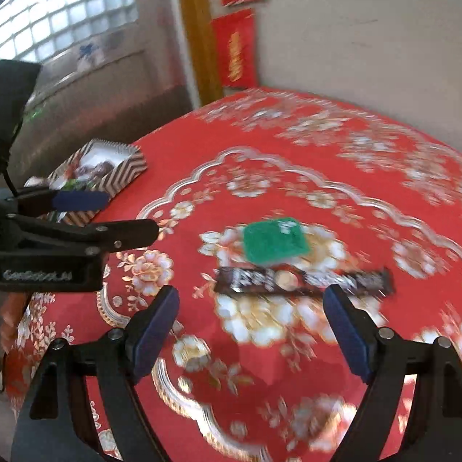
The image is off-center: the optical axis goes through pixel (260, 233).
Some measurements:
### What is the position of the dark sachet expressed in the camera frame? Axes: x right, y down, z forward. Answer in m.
(0.042, 0.042, 0.166)

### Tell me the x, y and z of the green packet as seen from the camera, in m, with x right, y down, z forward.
(0.021, 0.010, 0.186)

